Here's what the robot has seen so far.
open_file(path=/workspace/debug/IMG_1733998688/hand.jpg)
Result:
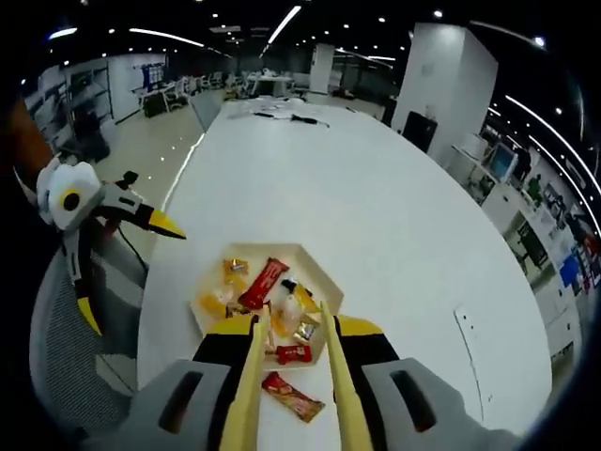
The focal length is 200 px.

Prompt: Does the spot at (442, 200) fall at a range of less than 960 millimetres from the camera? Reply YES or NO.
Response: YES

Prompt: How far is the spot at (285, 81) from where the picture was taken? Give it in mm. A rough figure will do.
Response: About 4251 millimetres

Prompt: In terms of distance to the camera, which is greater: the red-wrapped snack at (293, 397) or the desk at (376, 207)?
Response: The desk

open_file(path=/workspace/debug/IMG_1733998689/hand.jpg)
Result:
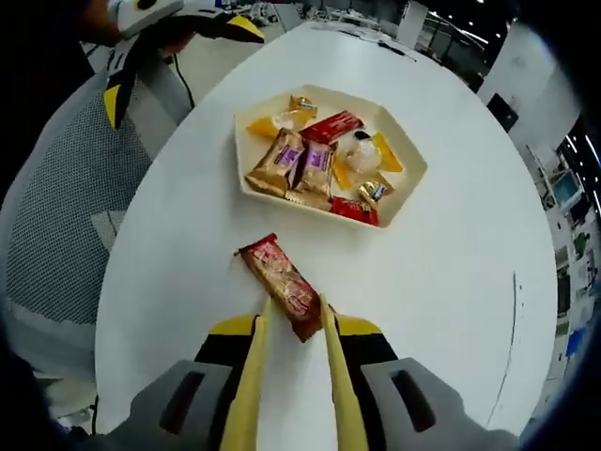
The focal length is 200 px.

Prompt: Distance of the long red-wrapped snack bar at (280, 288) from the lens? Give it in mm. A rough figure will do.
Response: About 140 millimetres

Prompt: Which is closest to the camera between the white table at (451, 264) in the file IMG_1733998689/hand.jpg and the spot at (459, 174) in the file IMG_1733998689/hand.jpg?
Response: The white table at (451, 264) in the file IMG_1733998689/hand.jpg

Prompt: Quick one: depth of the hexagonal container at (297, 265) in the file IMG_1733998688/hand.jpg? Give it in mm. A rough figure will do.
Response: About 324 millimetres

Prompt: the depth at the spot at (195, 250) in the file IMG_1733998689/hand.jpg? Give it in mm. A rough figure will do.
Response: About 159 millimetres

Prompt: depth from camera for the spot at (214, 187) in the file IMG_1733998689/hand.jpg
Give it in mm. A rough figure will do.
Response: About 185 millimetres

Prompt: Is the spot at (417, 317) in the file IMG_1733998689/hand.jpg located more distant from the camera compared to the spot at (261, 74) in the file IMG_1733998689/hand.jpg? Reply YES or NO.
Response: NO

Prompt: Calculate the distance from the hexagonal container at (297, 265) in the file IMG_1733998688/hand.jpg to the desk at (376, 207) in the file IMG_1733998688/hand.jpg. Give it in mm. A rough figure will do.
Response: About 283 millimetres

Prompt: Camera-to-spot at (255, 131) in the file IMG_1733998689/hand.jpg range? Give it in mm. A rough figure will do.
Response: About 200 millimetres

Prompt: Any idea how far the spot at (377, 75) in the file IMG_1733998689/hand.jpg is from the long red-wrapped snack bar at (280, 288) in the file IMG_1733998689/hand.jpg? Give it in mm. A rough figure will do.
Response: About 514 millimetres

